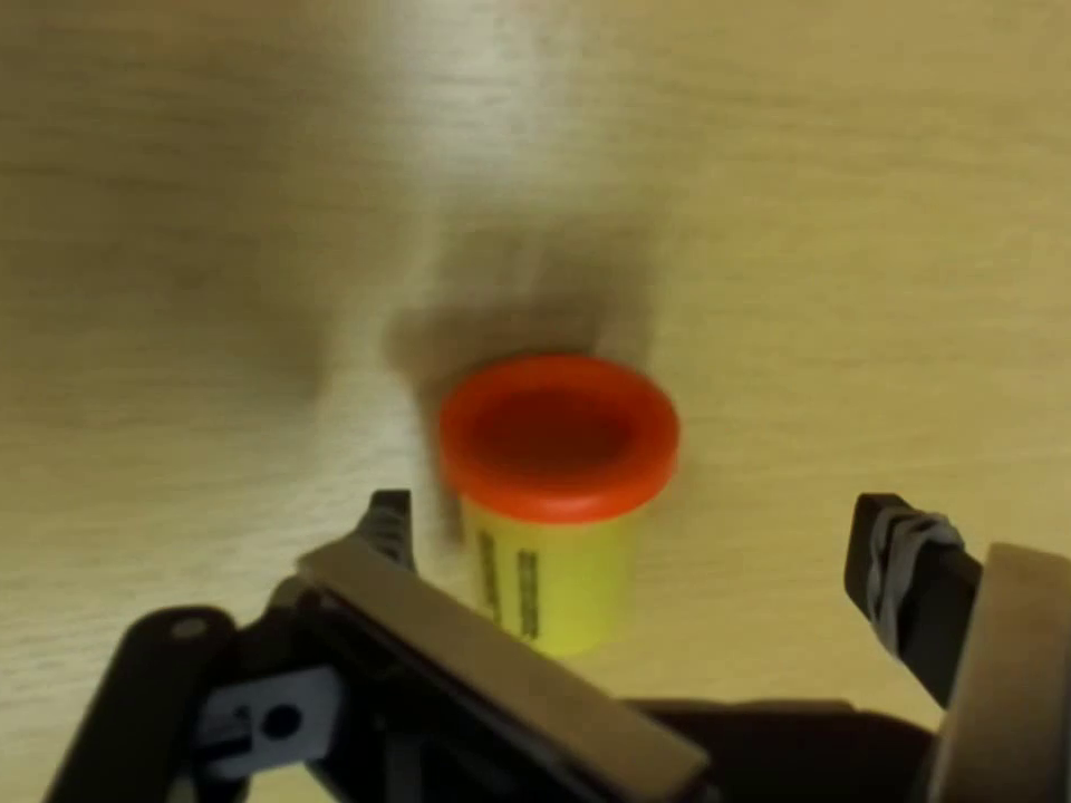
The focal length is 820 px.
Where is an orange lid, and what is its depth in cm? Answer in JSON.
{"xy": [557, 422], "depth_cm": 17.2}
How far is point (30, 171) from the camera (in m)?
0.148
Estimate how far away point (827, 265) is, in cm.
20.7
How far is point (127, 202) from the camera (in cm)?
15.5
